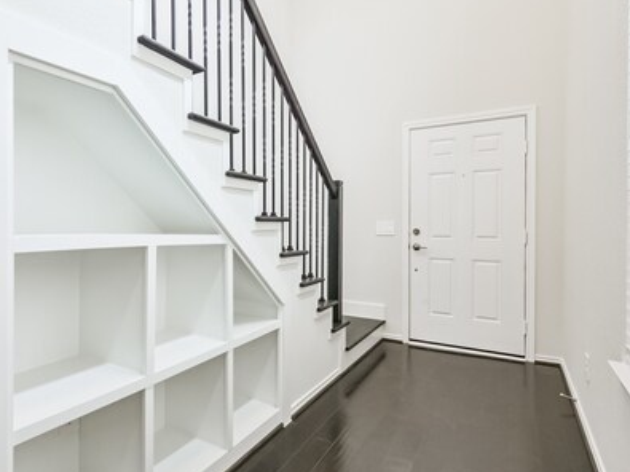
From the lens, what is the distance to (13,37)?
3.00 ft

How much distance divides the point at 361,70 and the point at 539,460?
3224 mm

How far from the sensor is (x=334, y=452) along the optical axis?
205 centimetres

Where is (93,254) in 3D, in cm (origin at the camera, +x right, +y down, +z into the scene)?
(-84, 7, 147)

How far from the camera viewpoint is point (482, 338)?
12.1 ft

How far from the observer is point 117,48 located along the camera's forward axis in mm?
1215

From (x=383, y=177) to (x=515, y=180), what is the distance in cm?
103

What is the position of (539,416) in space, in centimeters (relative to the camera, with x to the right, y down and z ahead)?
(120, 99, 258)

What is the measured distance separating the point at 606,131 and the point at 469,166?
168cm

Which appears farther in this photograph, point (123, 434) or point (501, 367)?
point (501, 367)

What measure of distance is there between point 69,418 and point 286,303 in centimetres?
126

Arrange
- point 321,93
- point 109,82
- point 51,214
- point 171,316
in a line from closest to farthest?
point 109,82 → point 51,214 → point 171,316 → point 321,93

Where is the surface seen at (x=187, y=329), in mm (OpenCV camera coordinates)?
(-603, 434, 1902)

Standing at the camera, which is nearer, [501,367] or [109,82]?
[109,82]

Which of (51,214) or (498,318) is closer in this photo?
(51,214)

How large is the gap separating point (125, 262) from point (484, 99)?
3.24 m

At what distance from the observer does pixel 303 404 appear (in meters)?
2.48

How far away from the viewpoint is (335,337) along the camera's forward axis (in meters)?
2.97

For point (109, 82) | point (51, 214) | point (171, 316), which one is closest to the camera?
point (109, 82)

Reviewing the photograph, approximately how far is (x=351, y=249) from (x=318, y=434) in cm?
214

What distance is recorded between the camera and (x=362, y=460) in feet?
6.56

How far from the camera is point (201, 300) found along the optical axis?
1.87 m

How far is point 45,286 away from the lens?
4.56ft
